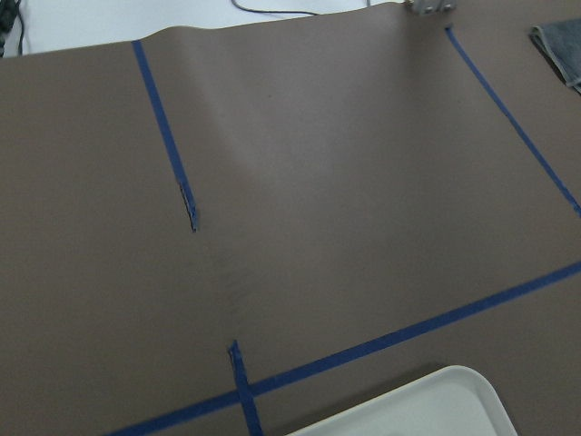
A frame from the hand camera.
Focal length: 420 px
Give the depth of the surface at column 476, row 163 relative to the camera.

0.429m.

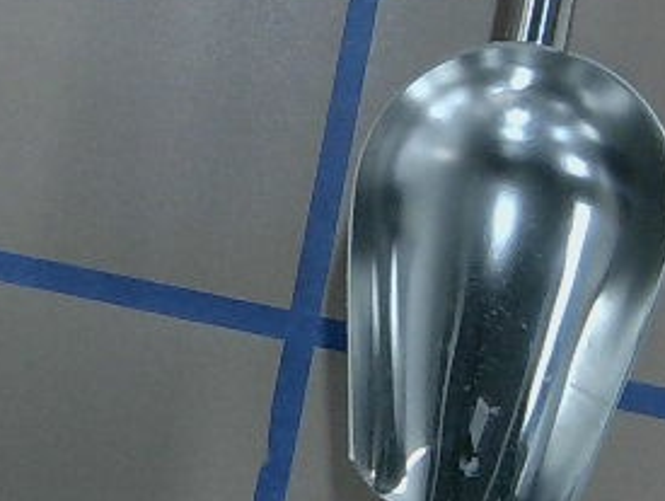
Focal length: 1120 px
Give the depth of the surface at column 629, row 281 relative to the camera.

0.350m.

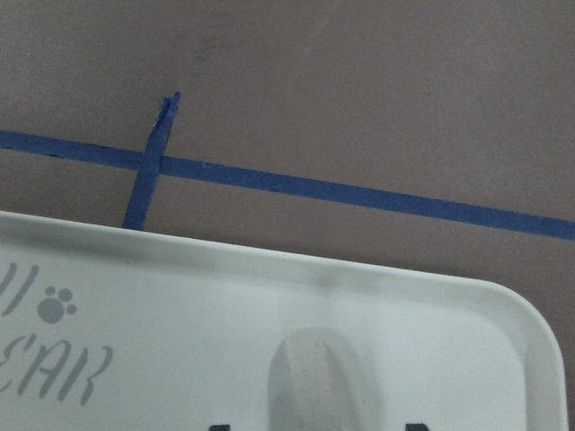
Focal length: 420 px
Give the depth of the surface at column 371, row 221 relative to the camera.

0.200m.

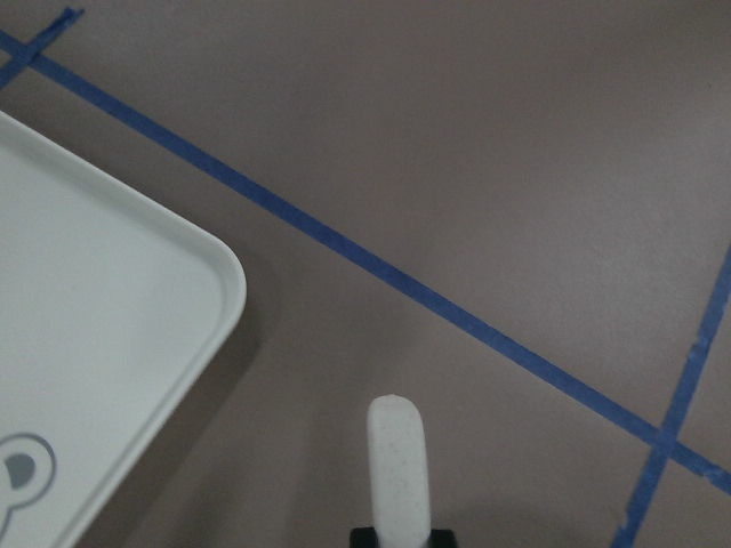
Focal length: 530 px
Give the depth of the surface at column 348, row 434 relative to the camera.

0.249m.

